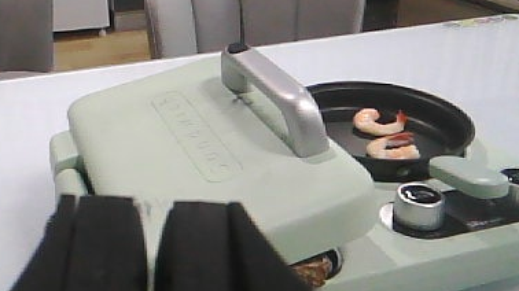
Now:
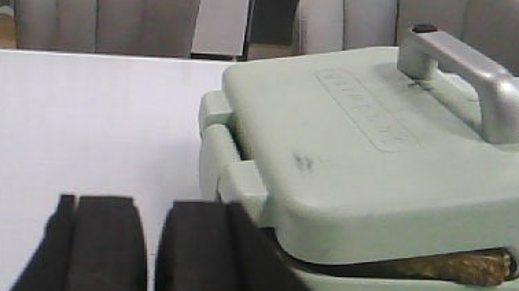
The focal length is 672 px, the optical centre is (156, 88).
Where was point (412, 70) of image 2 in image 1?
[234, 85]
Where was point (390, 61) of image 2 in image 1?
[216, 74]
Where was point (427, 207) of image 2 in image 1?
hidden
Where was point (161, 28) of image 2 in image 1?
[18, 25]
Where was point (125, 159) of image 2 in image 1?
out of view
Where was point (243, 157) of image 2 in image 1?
hidden
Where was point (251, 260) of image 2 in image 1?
on the gripper
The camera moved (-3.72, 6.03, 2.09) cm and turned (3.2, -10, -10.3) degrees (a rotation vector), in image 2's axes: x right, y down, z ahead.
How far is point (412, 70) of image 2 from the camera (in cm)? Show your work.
Match in image 1: (234, 85)
Lens distortion: small
Corrected for the turn = (234, 85) rotated by (-3.2, 10, 10.3) degrees = (352, 148)
Disparity in y = 148 - 70 = 78 px
Pixels from centre = 148 - 88 = 60 px
Depth = (focal length · move down - pixels from centre · move ahead) / disparity = (672 · 6.03 - 60 · 2.09) / 78 = (4052.16 - 125.4) / 78 = 3926.76 / 78 = 50.3 cm
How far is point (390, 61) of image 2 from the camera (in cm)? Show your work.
Match in image 1: (216, 74)
Lens distortion: small
Corrected for the turn = (216, 74) rotated by (-3.2, 10, 10.3) degrees = (335, 134)
Disparity in y = 134 - 61 = 73 px
Pixels from centre = 134 - 88 = 46 px
Depth = (focal length · move down - pixels from centre · move ahead) / disparity = (672 · 6.03 - 46 · 2.09) / 73 = (4052.16 - 96.14) / 73 = 3956.02 / 73 = 54.2 cm
